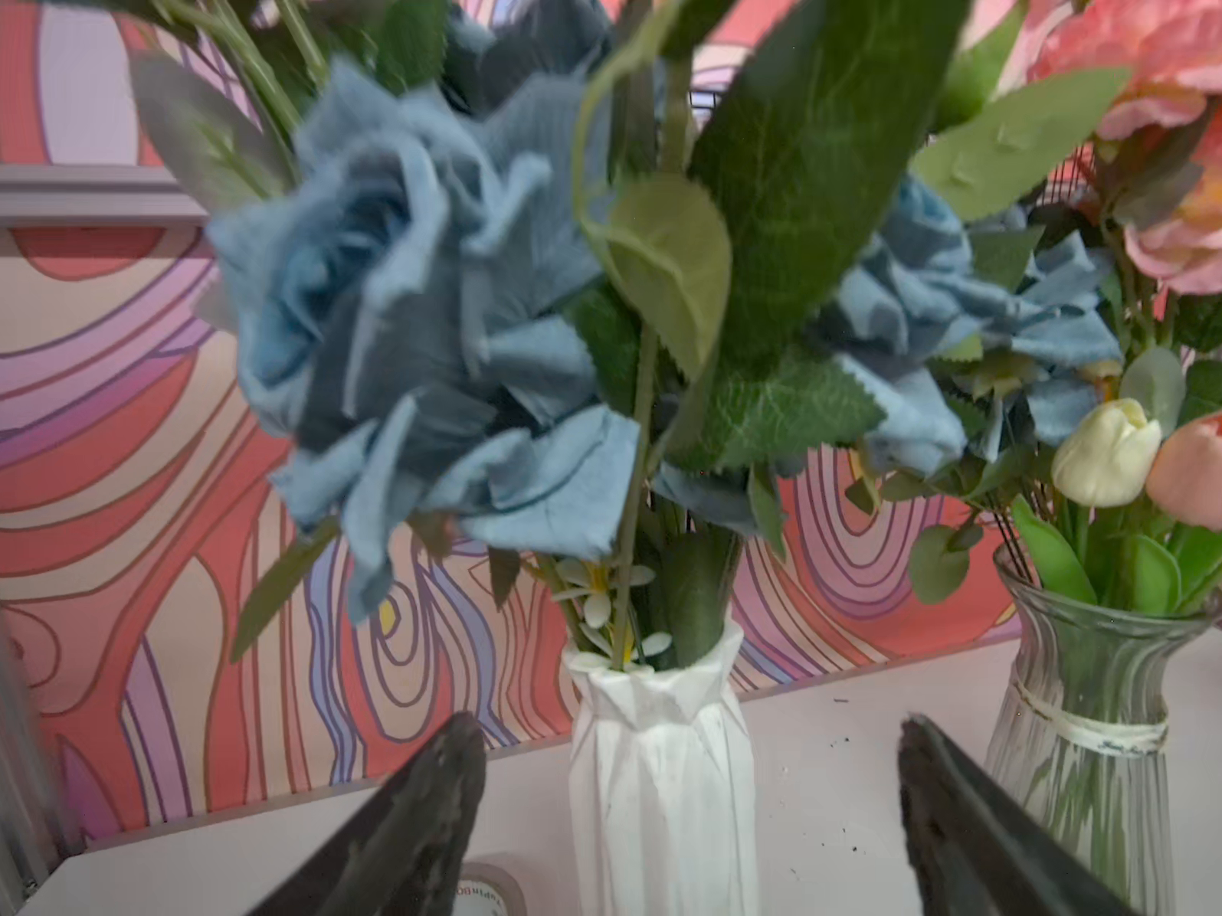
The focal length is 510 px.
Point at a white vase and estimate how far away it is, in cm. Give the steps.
Position in the image: (660, 780)
Edge pixels: (569, 777), (753, 770)
Span in pixels = √((753 - 569)² + (777 - 770)²) = 184 px
Physical span ≈ 6.8 cm
Distance = focal length · physical span / span in pixels = 510 · 6.8 / 184 = 18.8 cm
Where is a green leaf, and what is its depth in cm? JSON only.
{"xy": [987, 161], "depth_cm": 14.9}
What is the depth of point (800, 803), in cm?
40.6
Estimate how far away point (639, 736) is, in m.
0.181
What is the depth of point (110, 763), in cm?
42.0
